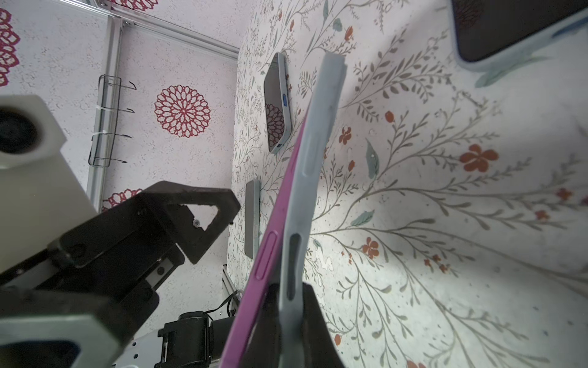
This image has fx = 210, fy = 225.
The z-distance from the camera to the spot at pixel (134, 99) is 64.4 cm.
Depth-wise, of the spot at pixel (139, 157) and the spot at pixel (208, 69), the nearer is the spot at pixel (139, 157).
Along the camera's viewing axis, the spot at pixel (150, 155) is 65.5 cm out.
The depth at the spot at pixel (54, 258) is 11.2 cm.
